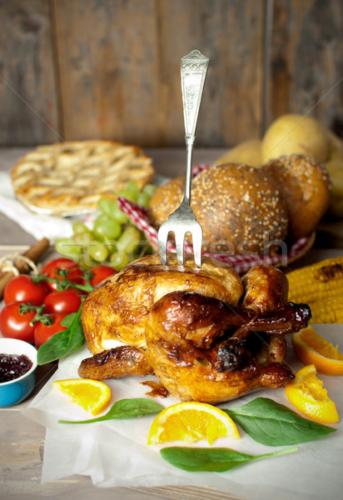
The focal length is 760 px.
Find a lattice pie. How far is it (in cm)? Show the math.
Pixel: (77, 175)
Opposite edges: (12, 185), (151, 162)
Size in pixels = sqrt((151 - 12)**2 + (185 - 162)**2) = 141 px
Physical size ~ 20.5 cm
Depth = focal length * physical size / size in pixels = 760 * 20.5 / 141 = 110.5 cm
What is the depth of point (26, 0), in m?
1.341
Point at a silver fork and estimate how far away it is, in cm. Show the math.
Pixel: (190, 118)
Opposite edges: (178, 263), (195, 50)
Size in pixels = sqrt((195 - 178)**2 + (263 - 50)**2) = 214 px
Physical size ~ 17.7 cm
Depth = focal length * physical size / size in pixels = 760 * 17.7 / 214 = 62.9 cm
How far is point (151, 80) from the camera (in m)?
1.420
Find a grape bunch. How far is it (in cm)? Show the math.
Pixel: (109, 233)
Opposite edges: (76, 261), (155, 190)
Size in pixels = sqrt((155 - 76)**2 + (261 - 190)**2) = 106 px
Physical size ~ 12.6 cm
Depth = focal length * physical size / size in pixels = 760 * 12.6 / 106 = 90.3 cm
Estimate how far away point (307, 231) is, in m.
0.882
